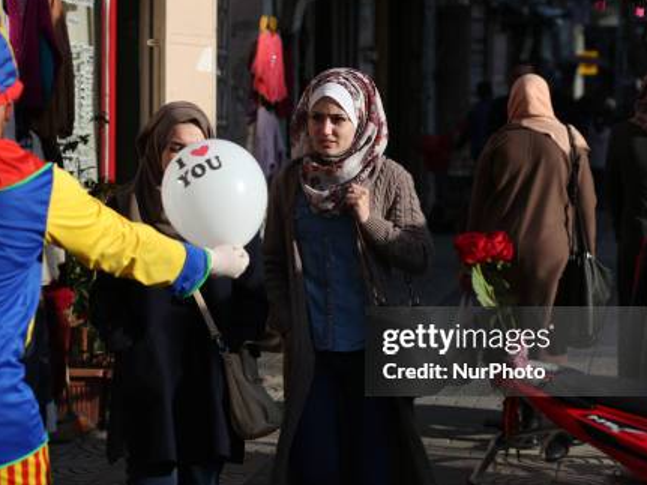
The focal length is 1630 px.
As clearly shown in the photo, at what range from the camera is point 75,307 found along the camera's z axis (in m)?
8.12

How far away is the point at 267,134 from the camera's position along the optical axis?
485 inches

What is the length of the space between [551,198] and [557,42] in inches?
1725

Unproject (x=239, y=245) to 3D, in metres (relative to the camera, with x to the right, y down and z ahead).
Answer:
(-0.22, 0.01, 4.18)

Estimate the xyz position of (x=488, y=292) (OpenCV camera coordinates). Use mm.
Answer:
(599, 180, 5942)

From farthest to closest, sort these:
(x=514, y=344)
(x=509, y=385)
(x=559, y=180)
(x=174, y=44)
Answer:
1. (x=174, y=44)
2. (x=559, y=180)
3. (x=514, y=344)
4. (x=509, y=385)

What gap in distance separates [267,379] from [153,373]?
5003 millimetres

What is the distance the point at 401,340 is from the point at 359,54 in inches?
586

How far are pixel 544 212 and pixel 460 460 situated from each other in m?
1.34

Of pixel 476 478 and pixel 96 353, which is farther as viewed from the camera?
pixel 96 353

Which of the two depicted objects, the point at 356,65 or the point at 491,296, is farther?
the point at 356,65

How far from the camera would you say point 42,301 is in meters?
7.79

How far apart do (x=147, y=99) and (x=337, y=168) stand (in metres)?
5.69

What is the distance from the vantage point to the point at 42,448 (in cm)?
366

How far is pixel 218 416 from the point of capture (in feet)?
16.2

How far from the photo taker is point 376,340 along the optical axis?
523 centimetres

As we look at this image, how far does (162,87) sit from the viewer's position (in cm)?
1064

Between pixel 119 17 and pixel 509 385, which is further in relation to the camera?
pixel 119 17

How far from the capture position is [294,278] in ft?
17.3

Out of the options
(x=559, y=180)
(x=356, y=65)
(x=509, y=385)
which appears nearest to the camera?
(x=509, y=385)

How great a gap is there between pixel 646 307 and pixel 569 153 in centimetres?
129

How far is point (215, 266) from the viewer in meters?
3.90

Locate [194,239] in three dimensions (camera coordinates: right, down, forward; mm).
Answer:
(-331, -8, 4173)
